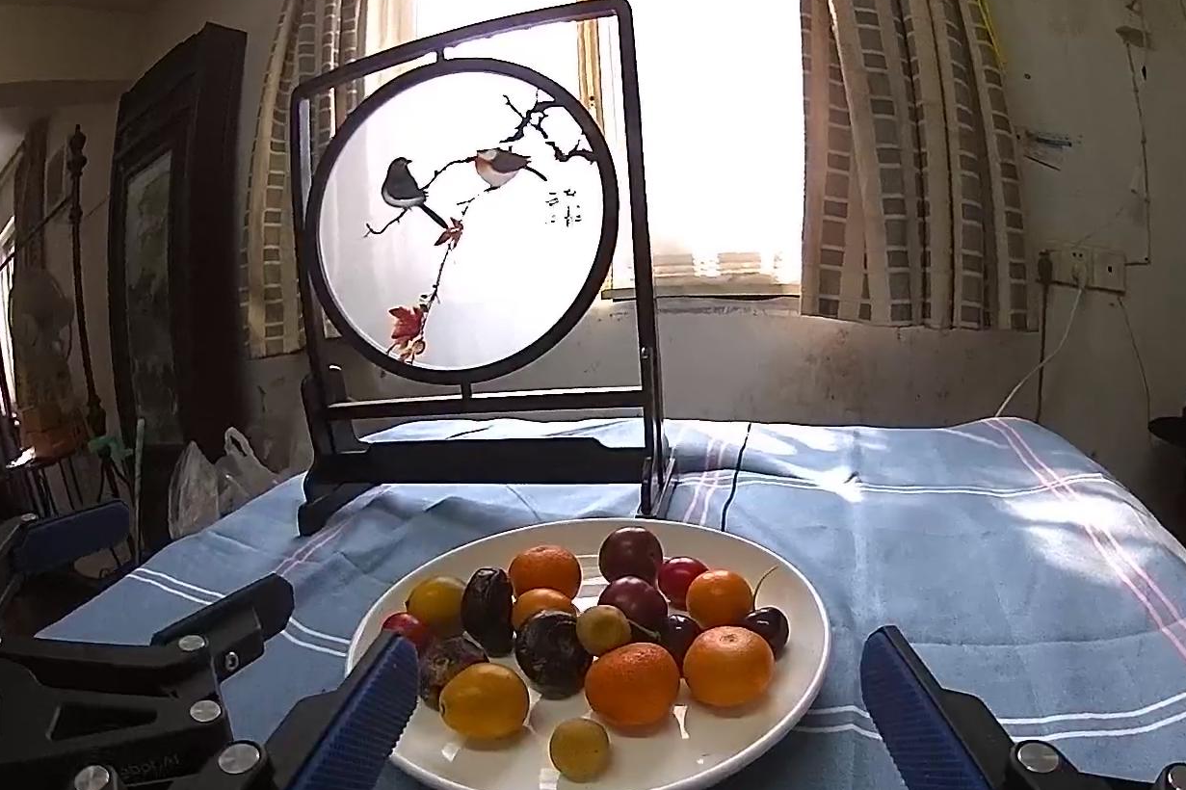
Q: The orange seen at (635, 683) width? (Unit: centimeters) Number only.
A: 4.2
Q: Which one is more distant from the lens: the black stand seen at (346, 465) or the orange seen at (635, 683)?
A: black stand
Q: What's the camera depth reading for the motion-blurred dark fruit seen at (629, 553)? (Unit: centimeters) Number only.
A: 37.2
